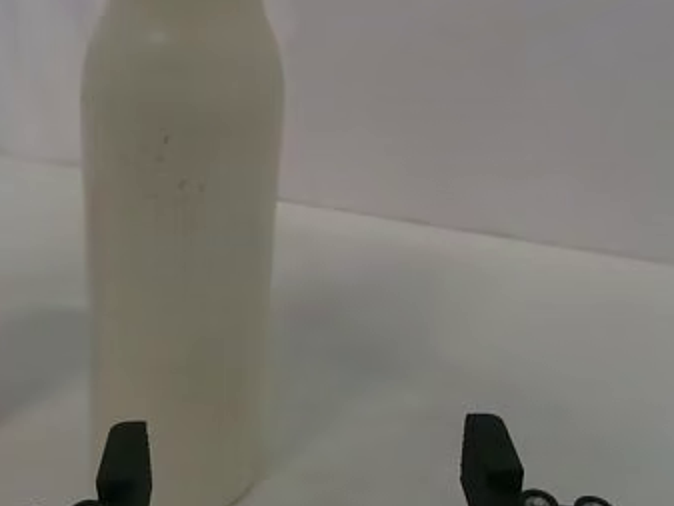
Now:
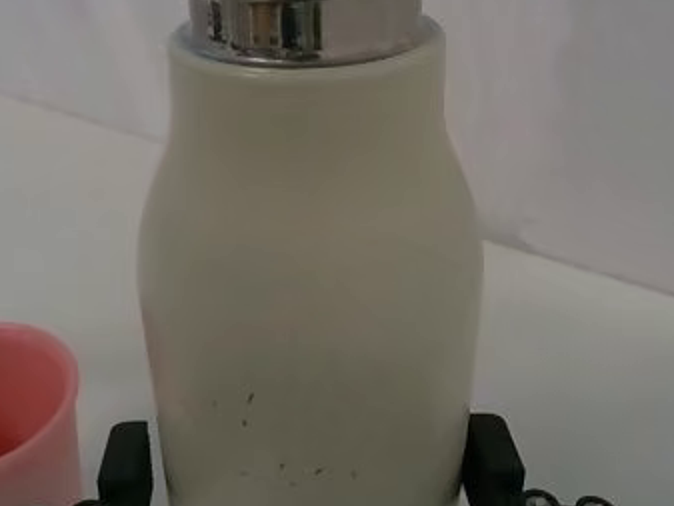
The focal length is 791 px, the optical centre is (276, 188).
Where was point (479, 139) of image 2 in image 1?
hidden
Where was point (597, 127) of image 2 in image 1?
[322, 92]
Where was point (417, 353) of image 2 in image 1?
[258, 105]
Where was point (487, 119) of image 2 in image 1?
hidden
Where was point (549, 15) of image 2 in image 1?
[282, 11]
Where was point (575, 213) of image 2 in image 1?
[312, 160]
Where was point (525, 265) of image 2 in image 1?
[279, 205]
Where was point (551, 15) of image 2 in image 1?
[284, 11]
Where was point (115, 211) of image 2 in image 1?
out of view
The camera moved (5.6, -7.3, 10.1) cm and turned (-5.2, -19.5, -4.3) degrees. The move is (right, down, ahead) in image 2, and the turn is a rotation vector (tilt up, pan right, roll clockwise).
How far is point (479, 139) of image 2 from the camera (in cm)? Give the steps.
In image 1: hidden, so can't triangulate
Depth by eye ≈ 42.7 cm
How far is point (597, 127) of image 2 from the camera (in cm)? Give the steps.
In image 1: (322, 92)
Lens distortion: small
With the camera's turn undone = (322, 92) rotated by (5.2, 19.5, 4.3) degrees = (623, 21)
Disparity in y = 21 - 127 = -106 px
Pixels from centre = 21 - 188 = -167 px
Depth = (focal length * move down - pixels from centre * move ahead) / disparity = (791 * (-7.3) - (-167) * 10.1) / (-106) = (-5774.3 - (-1686.7)) / (-106) = -4087.6 / (-106) = 38.6 cm
